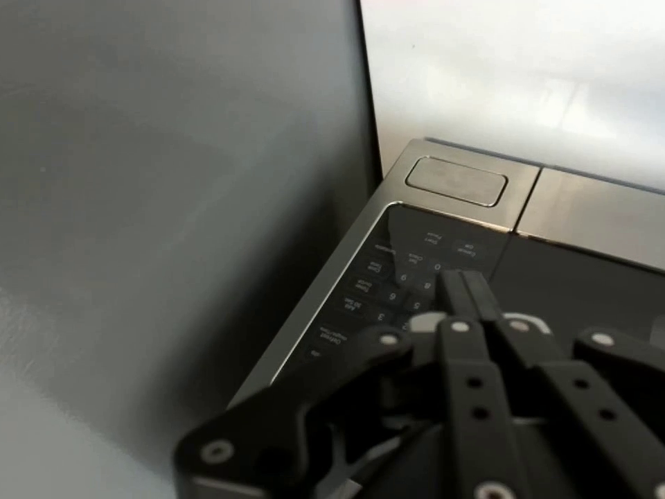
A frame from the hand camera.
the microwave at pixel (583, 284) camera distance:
11.1 inches.
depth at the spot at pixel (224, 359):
15.1 inches.
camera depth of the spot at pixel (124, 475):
13.3 inches.
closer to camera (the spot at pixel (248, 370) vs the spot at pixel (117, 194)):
The spot at pixel (117, 194).
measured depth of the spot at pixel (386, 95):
15.0 inches.
